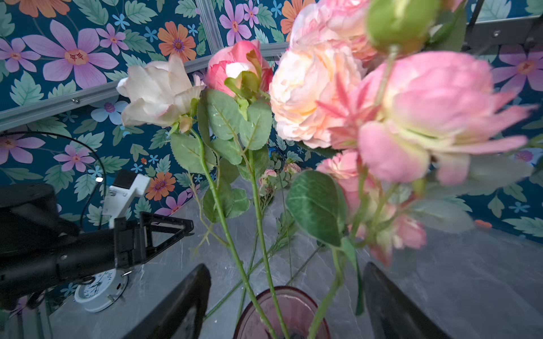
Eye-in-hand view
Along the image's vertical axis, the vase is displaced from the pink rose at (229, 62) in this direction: down.
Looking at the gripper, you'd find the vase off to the right in this shot.
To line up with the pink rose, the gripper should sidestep left.
